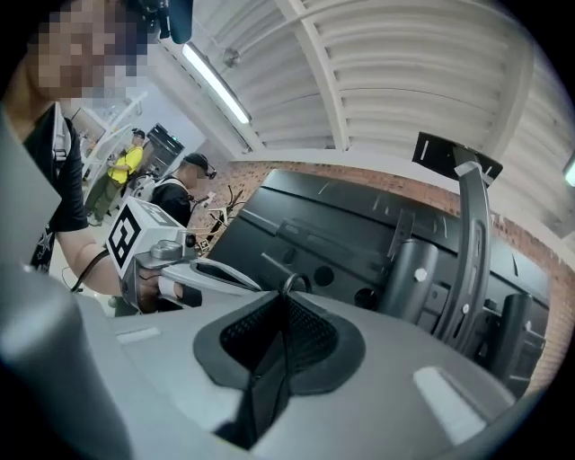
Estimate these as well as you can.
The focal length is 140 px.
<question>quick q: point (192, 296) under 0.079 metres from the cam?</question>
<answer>nope</answer>
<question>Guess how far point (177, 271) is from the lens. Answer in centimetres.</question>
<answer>10.9 centimetres</answer>
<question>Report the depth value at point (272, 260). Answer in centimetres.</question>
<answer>22.5 centimetres</answer>
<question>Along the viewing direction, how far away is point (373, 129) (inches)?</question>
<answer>39.7 inches</answer>
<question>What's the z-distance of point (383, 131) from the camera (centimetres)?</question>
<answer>96.1 centimetres</answer>
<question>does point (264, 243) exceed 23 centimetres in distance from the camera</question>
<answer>yep</answer>
